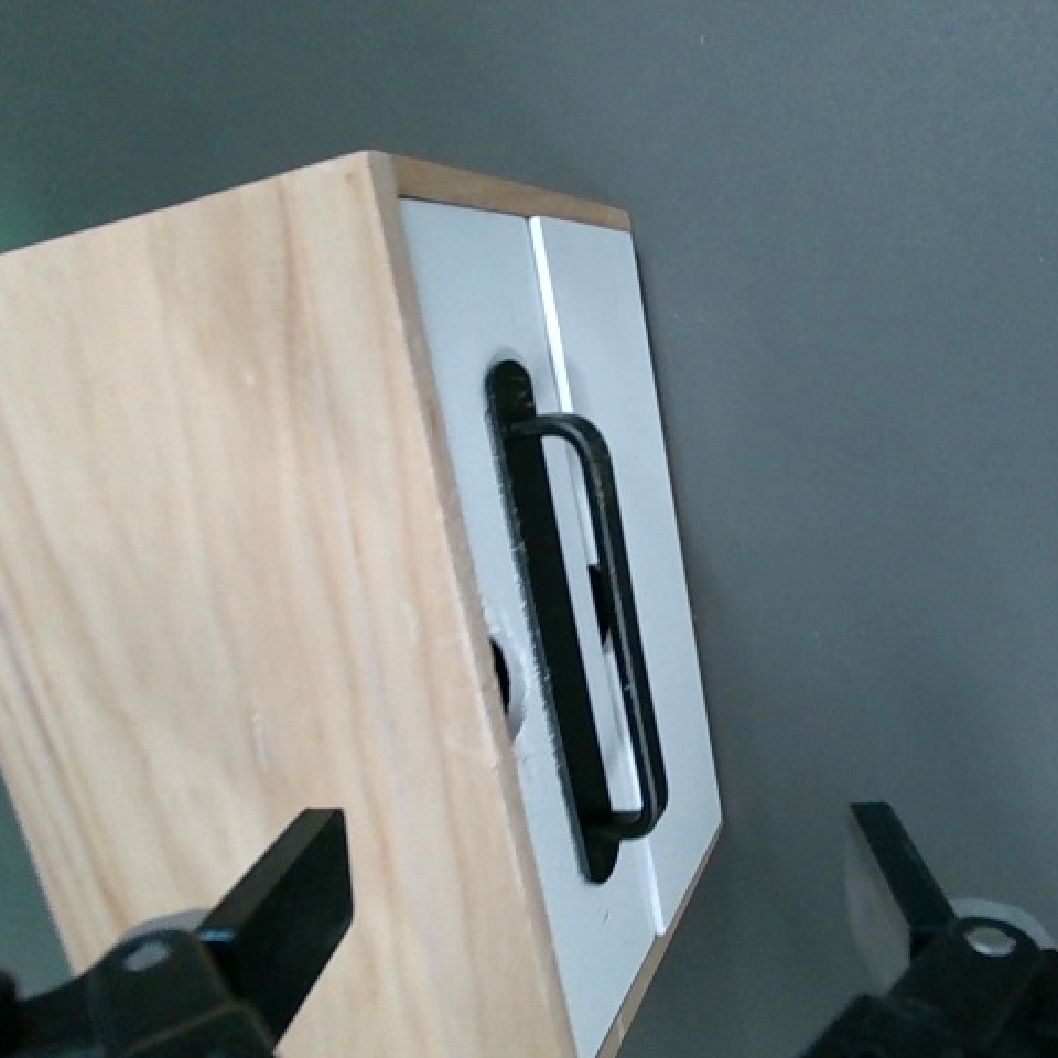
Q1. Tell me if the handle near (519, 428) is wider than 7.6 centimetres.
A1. No.

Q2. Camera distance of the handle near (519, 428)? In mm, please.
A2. The handle near (519, 428) sits about 298 millimetres away.

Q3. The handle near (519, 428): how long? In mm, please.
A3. It measures roughly 168 millimetres.

